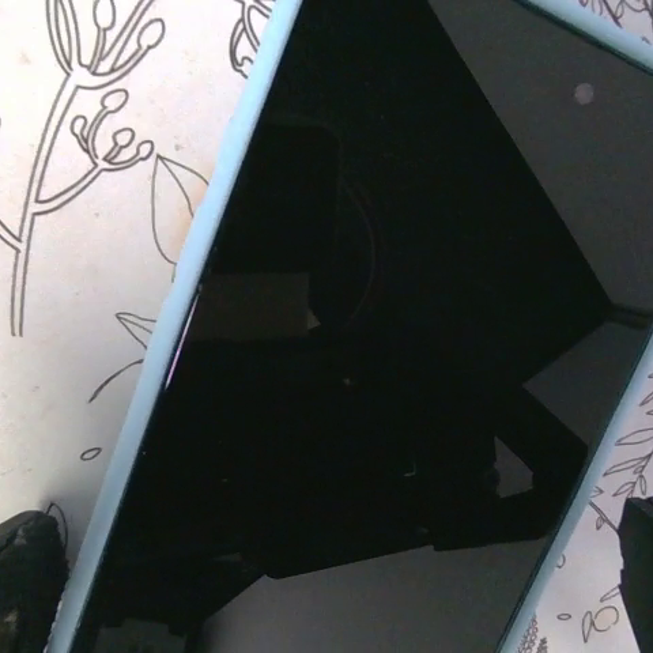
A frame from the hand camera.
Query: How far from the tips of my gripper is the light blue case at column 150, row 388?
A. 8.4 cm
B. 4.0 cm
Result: B
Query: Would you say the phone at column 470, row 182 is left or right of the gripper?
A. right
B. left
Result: A
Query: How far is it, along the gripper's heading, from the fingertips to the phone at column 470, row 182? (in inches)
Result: 0.6 in.
